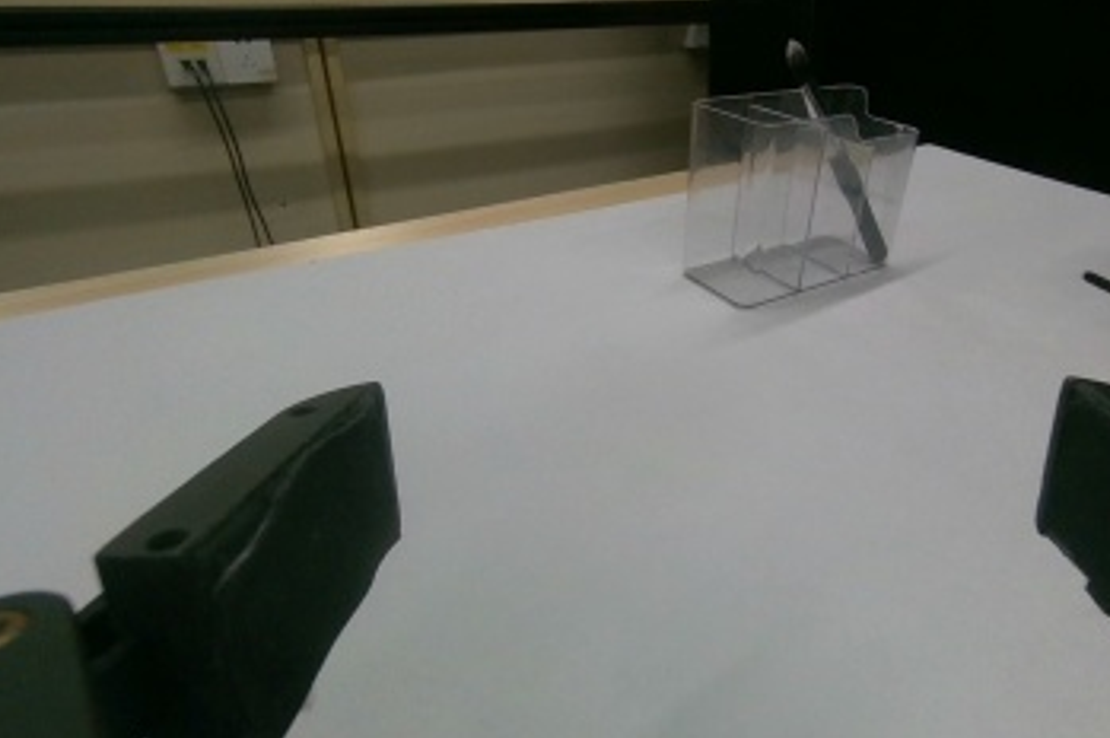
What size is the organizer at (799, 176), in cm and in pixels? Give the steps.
Real size ≈ 11.4 cm
Edge pixels: (796, 290), (806, 103)
Size in pixels = √((806 - 796)² + (290 - 103)²) = 187 px
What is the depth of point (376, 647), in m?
0.195
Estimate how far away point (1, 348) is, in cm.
31.8
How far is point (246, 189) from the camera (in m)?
1.311
